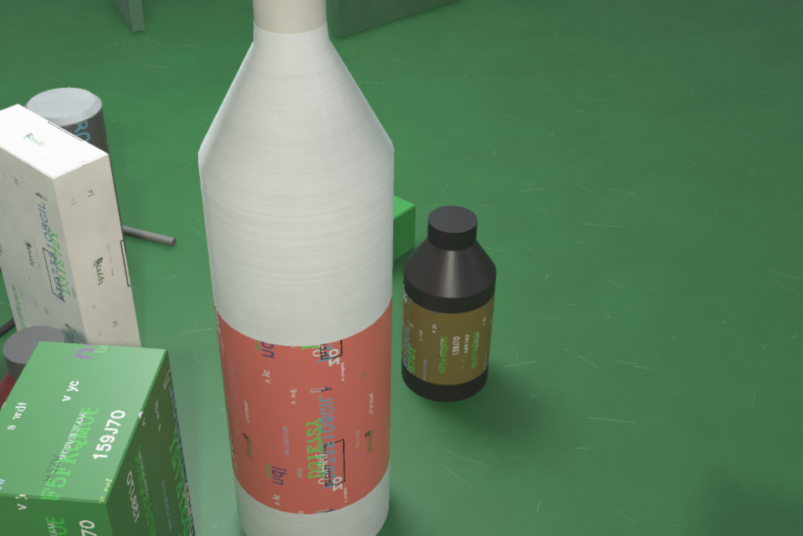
Which has the larger depth value, the bottle near (447, 309) or the spot at pixel (125, 214)?
the spot at pixel (125, 214)
how far is the bottle near (447, 309) from the box near (62, 234) in real life
I need it in m. No need to be exact.
~0.23 m
What's the depth to the spot at pixel (25, 268)? I need it in m. No need to be exact.
~0.65 m
If I'm looking through this camera, how far away is the box near (62, 234)? I need it in m. No need to be exact.
~0.60 m
